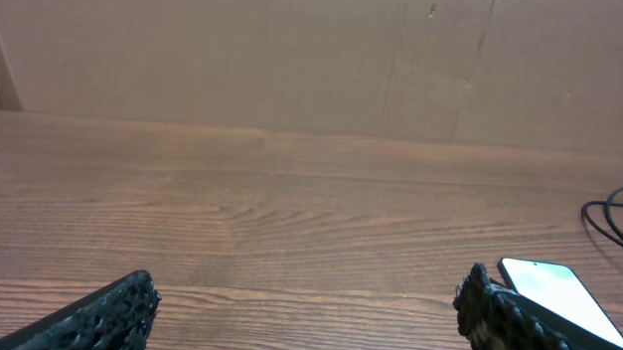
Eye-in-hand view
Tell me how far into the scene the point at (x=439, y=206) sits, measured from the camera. 44.0 cm.
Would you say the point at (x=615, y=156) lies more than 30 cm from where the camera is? Yes.
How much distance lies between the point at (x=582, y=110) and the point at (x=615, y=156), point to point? 12.8 cm.
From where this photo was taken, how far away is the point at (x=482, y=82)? 58.9 cm.
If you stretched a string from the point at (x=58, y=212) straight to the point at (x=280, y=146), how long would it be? 31.9 cm.
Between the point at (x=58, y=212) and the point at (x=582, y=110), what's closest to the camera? The point at (x=58, y=212).
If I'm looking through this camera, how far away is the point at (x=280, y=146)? 56.0 cm.
